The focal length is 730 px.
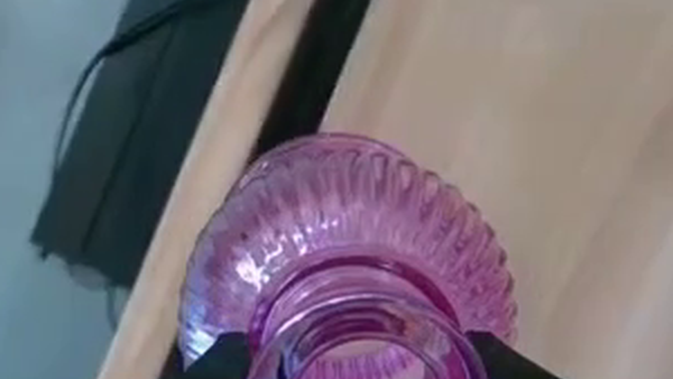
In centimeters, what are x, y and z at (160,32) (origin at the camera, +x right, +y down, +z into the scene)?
(-15.0, -13.2, 61.8)

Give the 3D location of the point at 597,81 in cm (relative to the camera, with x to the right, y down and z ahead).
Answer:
(7.7, -3.2, 22.2)

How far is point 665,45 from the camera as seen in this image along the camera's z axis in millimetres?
221

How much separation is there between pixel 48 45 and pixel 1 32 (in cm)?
8.7

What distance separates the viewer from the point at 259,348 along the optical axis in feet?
0.312

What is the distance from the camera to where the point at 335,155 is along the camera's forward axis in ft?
0.386

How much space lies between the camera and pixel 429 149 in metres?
0.225

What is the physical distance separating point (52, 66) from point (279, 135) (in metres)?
1.036

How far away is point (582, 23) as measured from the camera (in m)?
0.223

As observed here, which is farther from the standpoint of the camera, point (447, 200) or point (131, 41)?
point (131, 41)

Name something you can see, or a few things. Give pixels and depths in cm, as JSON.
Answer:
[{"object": "ribbed pink vase", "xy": [348, 319], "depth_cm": 9.0}]

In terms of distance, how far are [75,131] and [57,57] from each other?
1.898 feet

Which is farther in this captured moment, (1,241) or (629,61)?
(1,241)

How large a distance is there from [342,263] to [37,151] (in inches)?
46.75

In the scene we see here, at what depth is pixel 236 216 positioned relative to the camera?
0.114 meters

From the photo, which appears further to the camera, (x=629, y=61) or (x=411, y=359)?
(x=629, y=61)

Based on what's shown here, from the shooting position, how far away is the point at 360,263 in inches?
4.05

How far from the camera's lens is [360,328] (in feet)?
0.294
